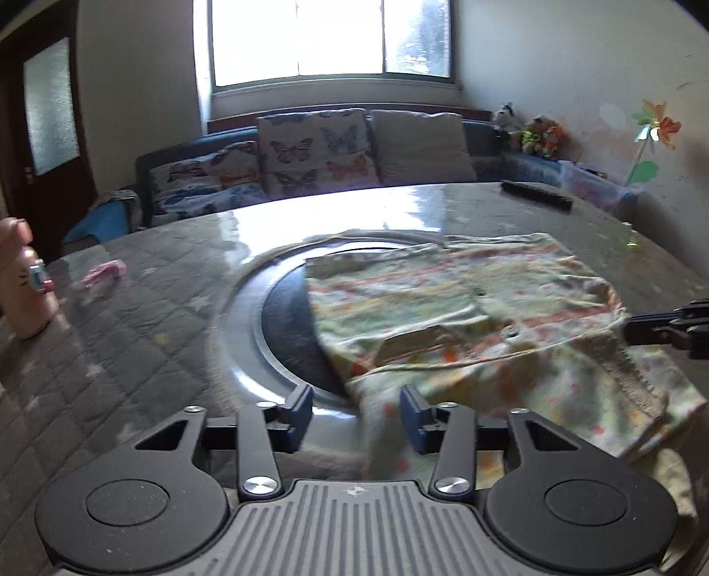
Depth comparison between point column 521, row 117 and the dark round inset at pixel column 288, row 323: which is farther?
Point column 521, row 117.
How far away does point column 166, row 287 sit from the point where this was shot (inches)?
13.6 in.
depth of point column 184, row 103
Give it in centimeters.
142.3 cm.
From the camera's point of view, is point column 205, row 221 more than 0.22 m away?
Yep.
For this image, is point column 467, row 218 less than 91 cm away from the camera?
Yep.
